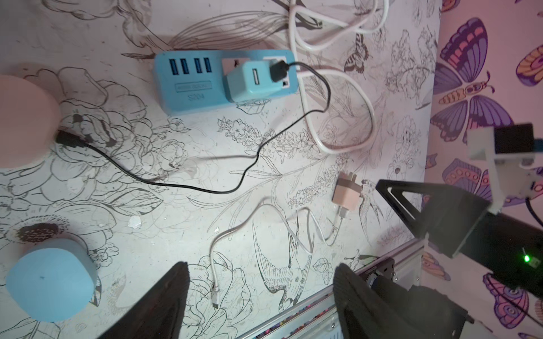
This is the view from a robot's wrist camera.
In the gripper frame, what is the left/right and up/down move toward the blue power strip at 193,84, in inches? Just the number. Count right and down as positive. (-2.5, -2.8)
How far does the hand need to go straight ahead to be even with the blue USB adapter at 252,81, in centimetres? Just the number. 11.0
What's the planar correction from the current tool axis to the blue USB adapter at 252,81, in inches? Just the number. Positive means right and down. (-0.3, -3.0)
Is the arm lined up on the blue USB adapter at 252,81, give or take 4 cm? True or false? False
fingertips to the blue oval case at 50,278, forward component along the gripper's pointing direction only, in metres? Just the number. 0.030
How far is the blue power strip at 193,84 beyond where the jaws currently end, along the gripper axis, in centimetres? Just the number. 12.9
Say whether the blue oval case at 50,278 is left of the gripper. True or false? True
